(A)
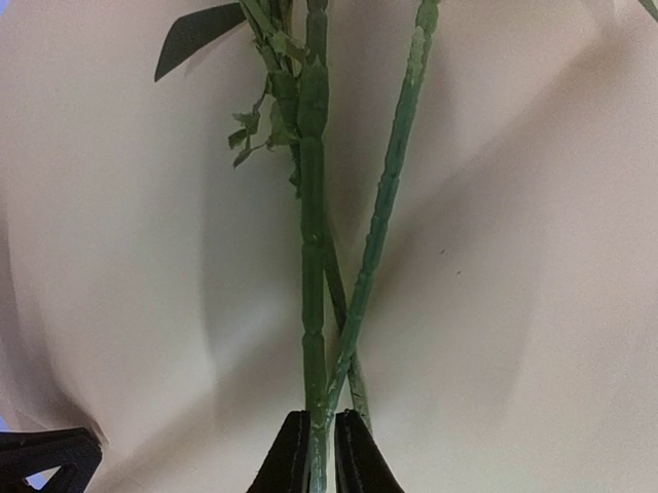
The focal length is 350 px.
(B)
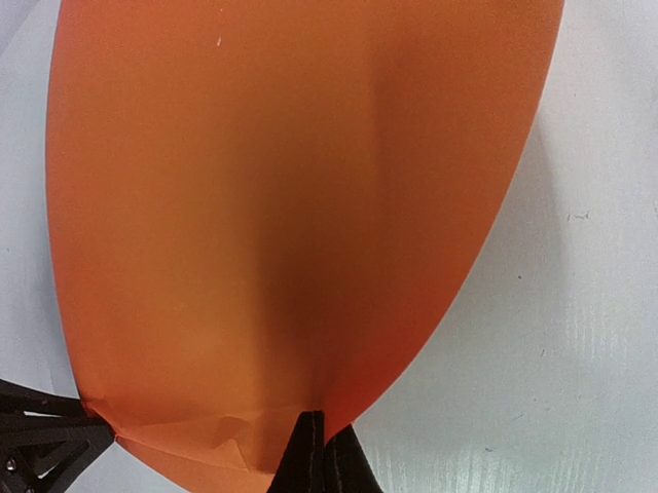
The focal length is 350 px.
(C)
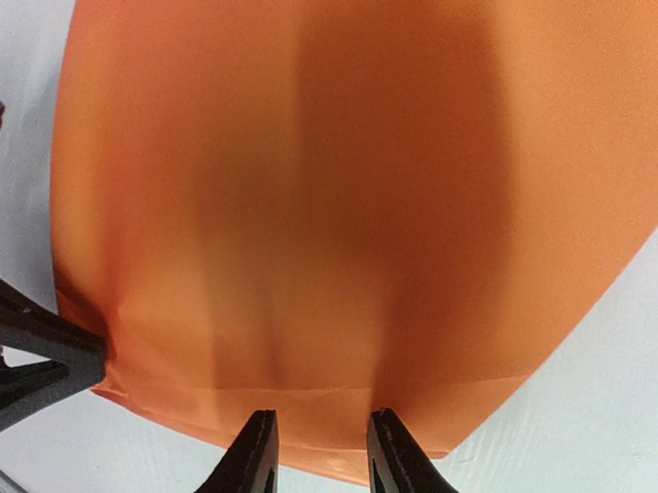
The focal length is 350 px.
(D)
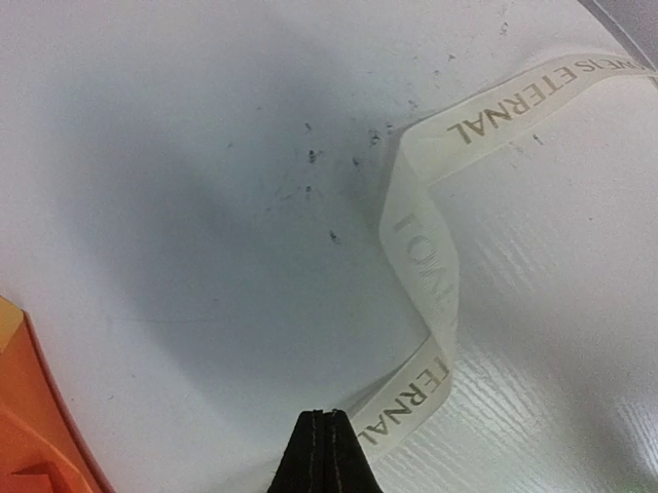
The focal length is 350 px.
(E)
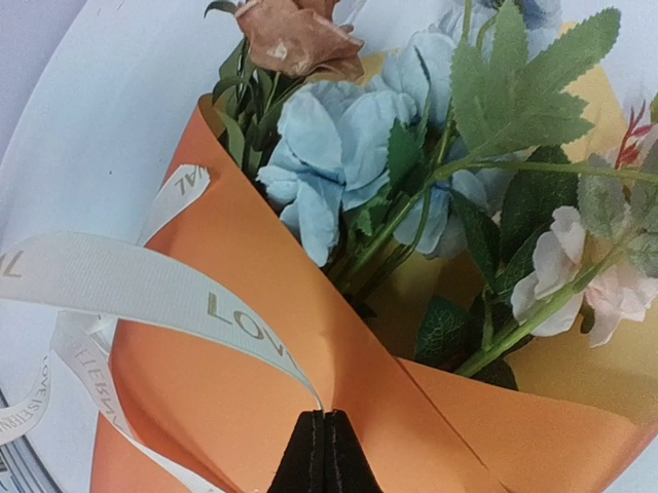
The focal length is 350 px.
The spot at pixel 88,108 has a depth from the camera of 29 cm.
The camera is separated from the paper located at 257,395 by 14 cm.
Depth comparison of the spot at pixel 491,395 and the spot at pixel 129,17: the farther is the spot at pixel 129,17.
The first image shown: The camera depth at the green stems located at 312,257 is 11 cm.
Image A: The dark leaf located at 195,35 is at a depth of 11 cm.
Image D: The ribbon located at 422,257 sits 13 cm from the camera.
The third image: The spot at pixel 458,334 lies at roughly 11 cm from the camera.
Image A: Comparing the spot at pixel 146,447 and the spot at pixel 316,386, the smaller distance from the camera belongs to the spot at pixel 316,386.
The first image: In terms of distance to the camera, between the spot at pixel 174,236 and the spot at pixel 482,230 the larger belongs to the spot at pixel 174,236.
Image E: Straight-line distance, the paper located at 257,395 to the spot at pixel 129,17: 41 cm.
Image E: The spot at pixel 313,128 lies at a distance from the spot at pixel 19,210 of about 43 cm.
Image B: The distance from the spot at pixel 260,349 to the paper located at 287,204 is 5 cm.
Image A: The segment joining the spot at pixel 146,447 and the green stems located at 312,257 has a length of 13 cm.
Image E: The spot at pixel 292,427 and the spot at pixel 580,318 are 13 cm apart.
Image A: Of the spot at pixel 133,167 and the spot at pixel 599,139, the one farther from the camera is the spot at pixel 133,167.
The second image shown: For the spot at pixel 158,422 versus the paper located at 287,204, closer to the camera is the paper located at 287,204.
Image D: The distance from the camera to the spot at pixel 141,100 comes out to 15 cm.
